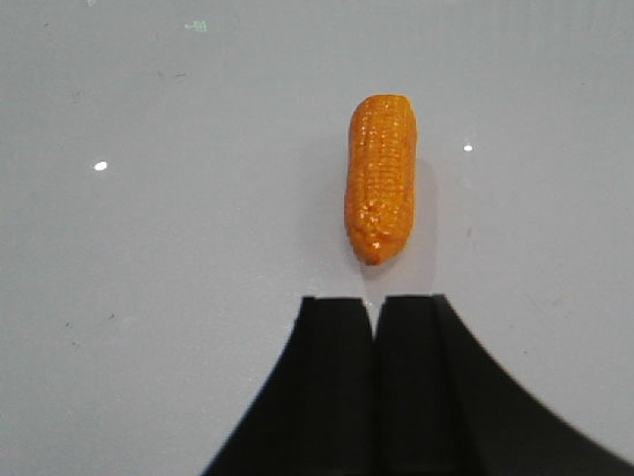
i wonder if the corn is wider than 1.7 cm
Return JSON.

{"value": true}

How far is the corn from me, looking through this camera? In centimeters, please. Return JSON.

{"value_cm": 31}

